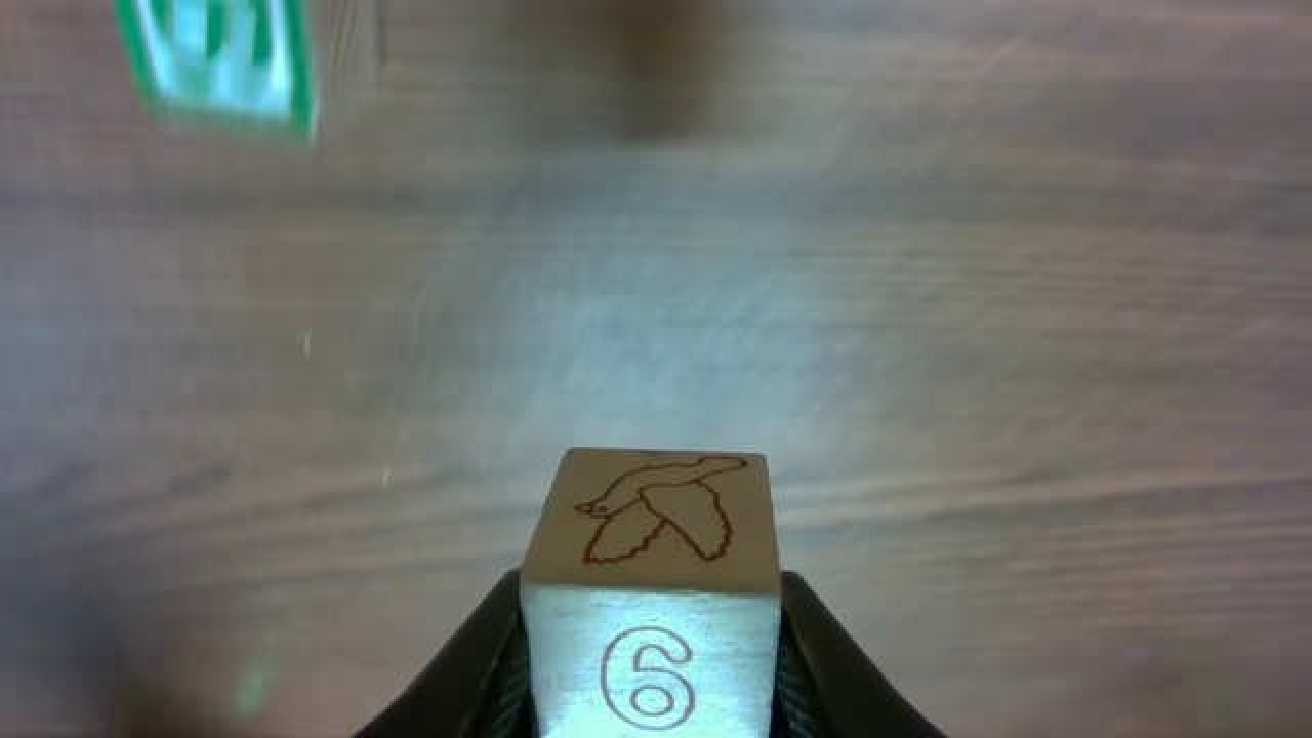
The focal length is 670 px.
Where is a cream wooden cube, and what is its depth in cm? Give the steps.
Position in the image: (648, 577)
Edges: (521, 593), (780, 593)
Size in the image = 780 - 521 = 259 px
Physical size ≈ 2.9 cm
Distance from the camera = focal length × physical size / size in the image = 670 × 2.9 / 259 = 7.5 cm
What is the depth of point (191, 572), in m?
0.239
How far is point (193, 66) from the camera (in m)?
0.107
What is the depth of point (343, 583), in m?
0.239
